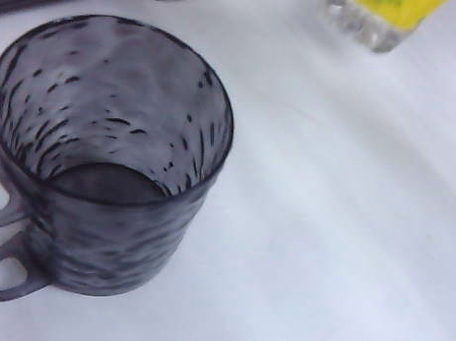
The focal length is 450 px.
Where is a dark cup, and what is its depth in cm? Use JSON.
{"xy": [111, 118], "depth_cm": 21.3}
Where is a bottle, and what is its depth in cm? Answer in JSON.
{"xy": [378, 5], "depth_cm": 23.5}
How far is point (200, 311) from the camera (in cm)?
22.2
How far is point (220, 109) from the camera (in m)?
0.171
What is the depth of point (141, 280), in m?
0.208
